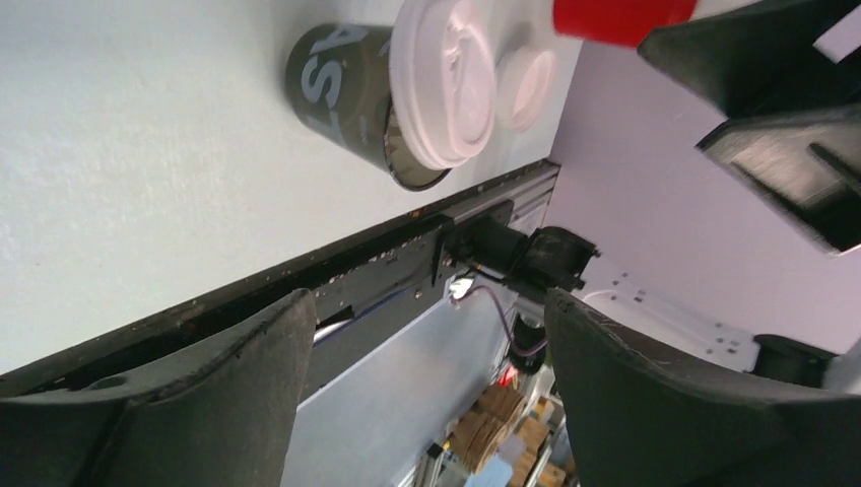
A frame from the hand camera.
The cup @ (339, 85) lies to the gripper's left.
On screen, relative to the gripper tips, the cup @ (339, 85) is higher.
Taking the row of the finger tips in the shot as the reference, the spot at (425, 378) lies below it.
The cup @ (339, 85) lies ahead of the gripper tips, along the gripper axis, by 12 centimeters.
